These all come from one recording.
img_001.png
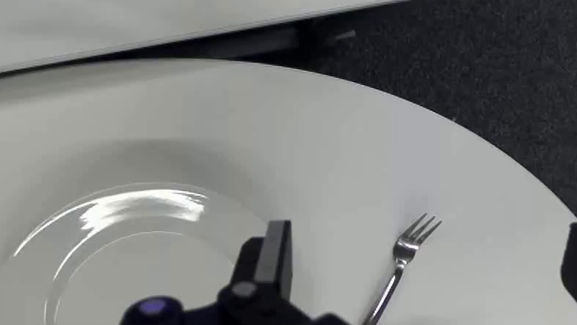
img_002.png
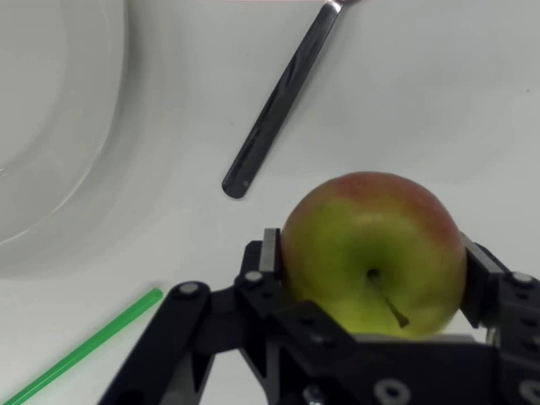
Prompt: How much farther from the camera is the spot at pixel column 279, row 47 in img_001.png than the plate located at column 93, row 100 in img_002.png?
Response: 0.849 m

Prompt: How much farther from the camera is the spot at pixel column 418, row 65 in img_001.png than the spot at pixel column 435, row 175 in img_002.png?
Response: 1.056 m

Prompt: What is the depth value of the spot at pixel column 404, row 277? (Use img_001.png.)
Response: 0.504 m

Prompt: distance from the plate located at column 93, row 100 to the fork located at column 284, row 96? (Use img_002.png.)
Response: 0.106 m

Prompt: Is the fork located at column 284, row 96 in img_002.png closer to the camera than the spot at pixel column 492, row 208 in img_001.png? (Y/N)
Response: Y

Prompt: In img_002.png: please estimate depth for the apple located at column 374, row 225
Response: 0.129 m

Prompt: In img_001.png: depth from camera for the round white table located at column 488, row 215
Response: 0.513 m

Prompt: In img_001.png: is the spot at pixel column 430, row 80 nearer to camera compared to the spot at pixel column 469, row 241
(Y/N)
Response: N

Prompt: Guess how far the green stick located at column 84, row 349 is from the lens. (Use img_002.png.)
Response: 0.263 m

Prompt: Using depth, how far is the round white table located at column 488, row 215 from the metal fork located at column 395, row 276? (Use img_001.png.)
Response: 0.121 m

